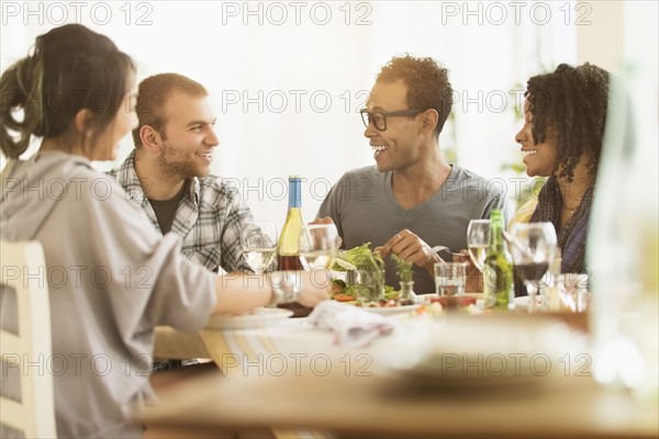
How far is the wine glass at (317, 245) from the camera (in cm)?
207.4
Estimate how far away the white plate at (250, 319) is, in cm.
184.6
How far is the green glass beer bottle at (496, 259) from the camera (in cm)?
209.0
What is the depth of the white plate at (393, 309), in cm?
199.7
